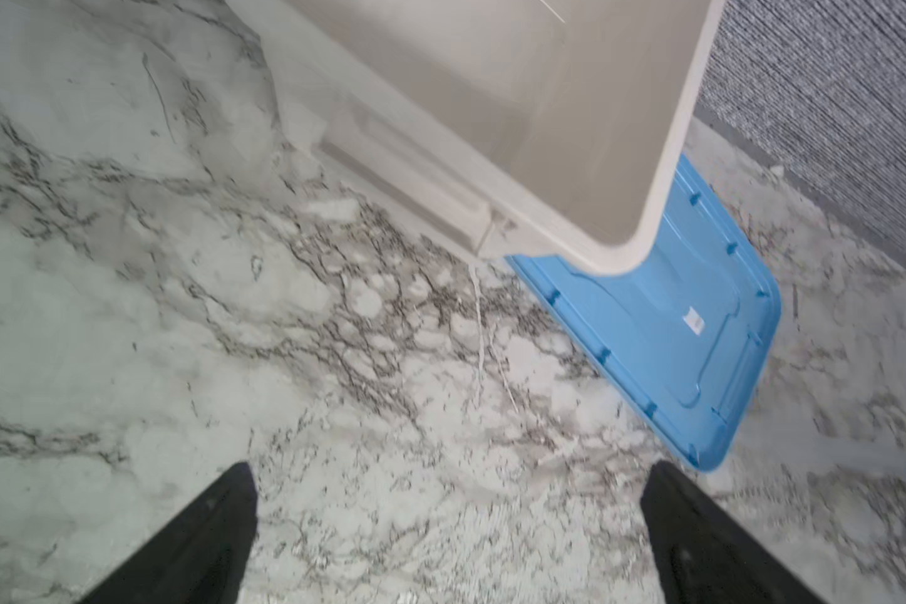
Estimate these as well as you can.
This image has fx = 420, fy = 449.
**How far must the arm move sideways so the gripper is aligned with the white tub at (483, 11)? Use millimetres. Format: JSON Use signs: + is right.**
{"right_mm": 41}

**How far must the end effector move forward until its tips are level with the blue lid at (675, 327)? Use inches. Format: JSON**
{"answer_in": 11.7}

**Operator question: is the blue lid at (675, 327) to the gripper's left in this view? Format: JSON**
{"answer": false}

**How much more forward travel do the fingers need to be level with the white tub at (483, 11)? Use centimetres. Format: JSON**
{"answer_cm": 40.1}

